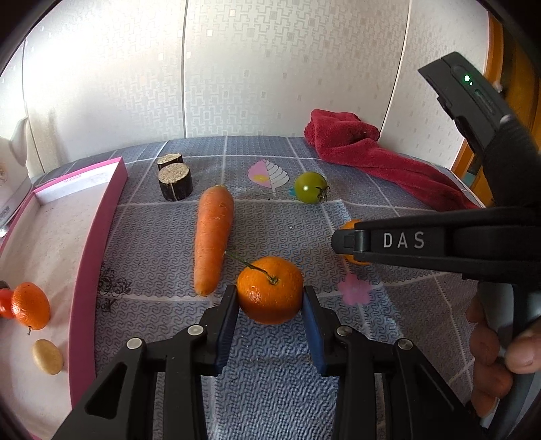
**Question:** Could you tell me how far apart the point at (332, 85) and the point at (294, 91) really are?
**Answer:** It comes to 73 millimetres.

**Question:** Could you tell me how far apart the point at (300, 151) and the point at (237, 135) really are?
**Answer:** It comes to 119 millimetres.

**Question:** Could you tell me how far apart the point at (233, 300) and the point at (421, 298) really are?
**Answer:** It comes to 160 millimetres.

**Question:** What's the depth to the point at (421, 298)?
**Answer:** The camera is 142 millimetres from the point at (421, 298).

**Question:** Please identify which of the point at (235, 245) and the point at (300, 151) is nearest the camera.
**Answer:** The point at (235, 245), it seems.

